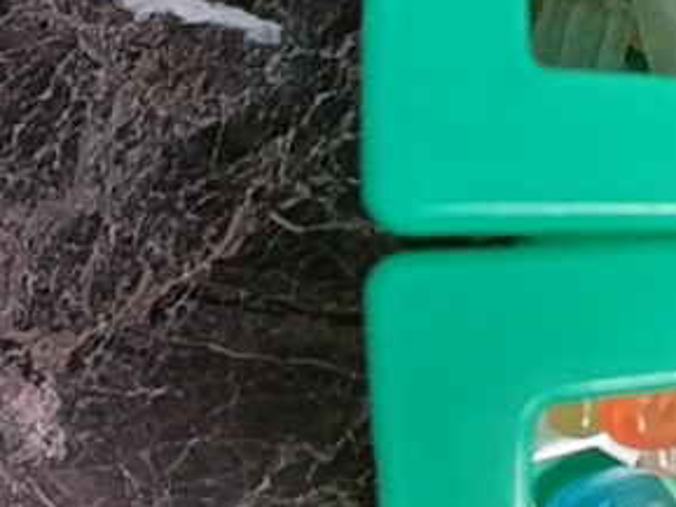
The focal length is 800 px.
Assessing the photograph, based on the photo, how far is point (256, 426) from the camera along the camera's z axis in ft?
0.522

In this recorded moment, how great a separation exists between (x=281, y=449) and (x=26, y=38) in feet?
0.313

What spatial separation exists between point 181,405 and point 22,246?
0.145 ft

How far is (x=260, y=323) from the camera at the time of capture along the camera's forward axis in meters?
0.156

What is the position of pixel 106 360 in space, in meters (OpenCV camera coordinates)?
(-0.046, 0.021, 0.154)

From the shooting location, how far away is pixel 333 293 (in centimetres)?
15.7

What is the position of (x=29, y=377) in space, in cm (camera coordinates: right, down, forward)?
(-6.3, 2.5, 15.3)

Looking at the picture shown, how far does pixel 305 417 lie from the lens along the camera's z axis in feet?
0.525

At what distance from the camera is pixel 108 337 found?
0.154m

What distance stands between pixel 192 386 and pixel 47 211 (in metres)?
0.044

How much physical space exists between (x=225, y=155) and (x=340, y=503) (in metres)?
0.075

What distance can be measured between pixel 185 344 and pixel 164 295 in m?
0.010

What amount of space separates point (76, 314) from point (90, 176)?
0.088ft

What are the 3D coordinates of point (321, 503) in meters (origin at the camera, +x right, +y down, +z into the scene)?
(-0.004, 0.052, 0.163)

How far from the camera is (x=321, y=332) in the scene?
0.157m

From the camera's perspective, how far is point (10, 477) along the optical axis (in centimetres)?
15.6

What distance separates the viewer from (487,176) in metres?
0.048

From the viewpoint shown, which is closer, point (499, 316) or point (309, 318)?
point (499, 316)

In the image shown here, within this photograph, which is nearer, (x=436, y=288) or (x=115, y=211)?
(x=436, y=288)

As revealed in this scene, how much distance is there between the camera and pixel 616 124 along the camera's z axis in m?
0.048

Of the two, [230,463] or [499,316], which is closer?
[499,316]
